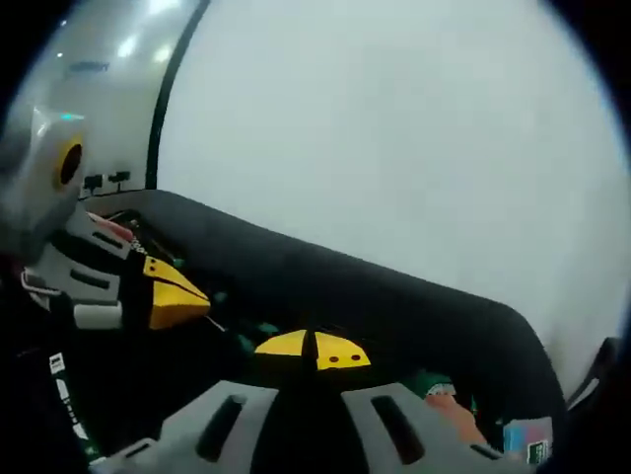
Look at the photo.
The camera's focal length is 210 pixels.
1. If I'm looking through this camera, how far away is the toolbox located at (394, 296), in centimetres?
23.7 centimetres.
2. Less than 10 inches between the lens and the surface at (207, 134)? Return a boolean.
False
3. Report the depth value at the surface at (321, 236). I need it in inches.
16.1 inches.
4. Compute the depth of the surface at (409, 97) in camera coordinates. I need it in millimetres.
277 millimetres.
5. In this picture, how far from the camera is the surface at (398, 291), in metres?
0.253 metres.
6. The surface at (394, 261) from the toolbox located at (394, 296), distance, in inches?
5.1 inches.
